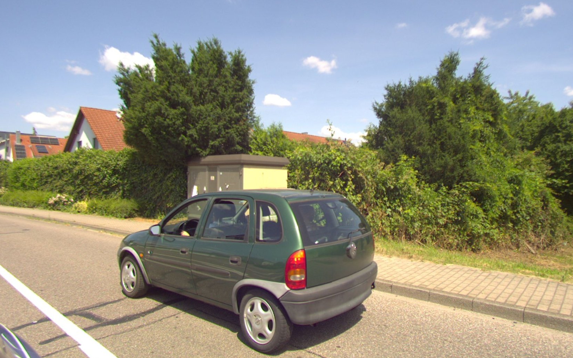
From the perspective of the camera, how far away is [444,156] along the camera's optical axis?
1275cm

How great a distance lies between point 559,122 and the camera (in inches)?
736

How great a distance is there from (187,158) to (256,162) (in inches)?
116

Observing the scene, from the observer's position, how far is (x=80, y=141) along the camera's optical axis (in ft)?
108

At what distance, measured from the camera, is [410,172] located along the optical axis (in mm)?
10913

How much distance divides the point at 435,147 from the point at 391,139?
11.4 ft

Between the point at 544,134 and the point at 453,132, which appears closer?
the point at 453,132

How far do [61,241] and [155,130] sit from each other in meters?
4.39

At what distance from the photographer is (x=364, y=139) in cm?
2108

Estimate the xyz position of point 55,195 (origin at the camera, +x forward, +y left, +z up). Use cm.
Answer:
(2100, 1368, -94)

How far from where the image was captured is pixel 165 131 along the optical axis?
11.5 m

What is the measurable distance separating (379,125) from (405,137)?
3.16 metres

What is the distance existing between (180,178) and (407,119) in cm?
929

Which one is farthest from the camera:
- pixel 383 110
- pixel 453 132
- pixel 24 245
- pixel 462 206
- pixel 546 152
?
pixel 546 152

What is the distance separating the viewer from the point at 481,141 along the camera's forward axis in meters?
13.8

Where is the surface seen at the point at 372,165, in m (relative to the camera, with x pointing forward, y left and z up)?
(8.57, -2.16, 0.34)

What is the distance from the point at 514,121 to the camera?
1668cm

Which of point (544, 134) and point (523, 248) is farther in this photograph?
point (544, 134)

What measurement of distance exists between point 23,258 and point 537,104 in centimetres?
2932

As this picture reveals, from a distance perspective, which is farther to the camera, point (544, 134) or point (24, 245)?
point (544, 134)

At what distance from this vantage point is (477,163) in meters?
12.9

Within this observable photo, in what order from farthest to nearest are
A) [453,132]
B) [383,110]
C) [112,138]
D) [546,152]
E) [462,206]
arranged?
[112,138], [546,152], [383,110], [453,132], [462,206]

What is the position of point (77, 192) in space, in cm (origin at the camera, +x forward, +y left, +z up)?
(1848, 1091, -69)
